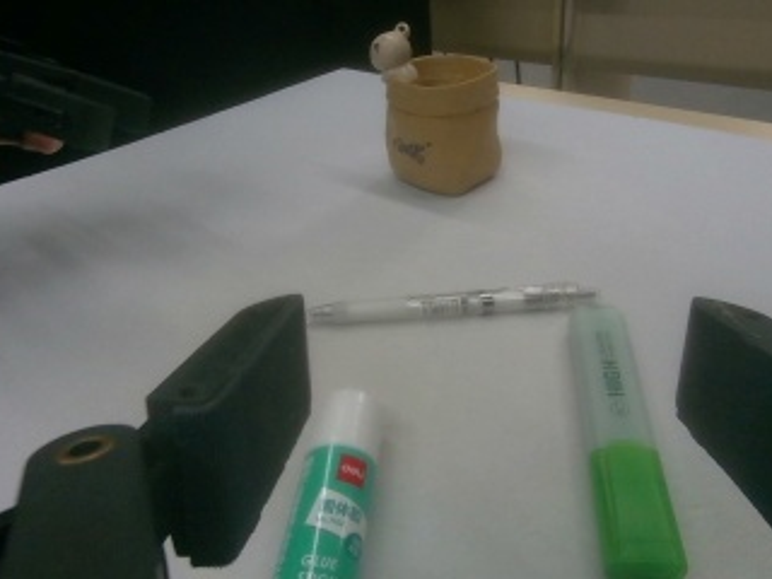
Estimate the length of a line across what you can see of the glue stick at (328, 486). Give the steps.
Physical span ≈ 2.2 cm
Endpoints: (303, 481), (370, 494)
Span in pixels = sqrt((370 - 303)^2 + (494 - 481)^2) = 68 px
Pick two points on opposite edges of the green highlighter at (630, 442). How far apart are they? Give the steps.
Physical span ≈ 2.2 cm
Endpoints: (589, 448), (653, 439)
Span in pixels = sqrt((653 - 589)^2 + (448 - 439)^2) = 65 px
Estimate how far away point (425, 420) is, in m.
0.216
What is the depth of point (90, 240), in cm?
36.2
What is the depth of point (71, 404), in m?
0.240
